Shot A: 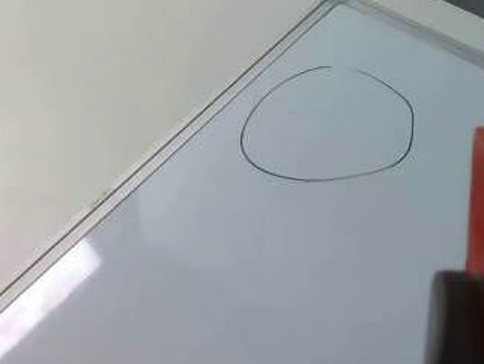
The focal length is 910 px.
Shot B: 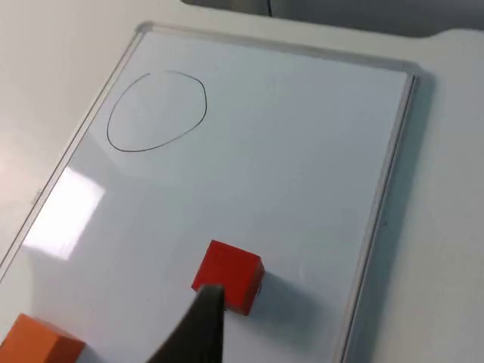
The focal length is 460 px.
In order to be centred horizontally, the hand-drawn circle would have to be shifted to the right.
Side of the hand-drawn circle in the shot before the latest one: right.
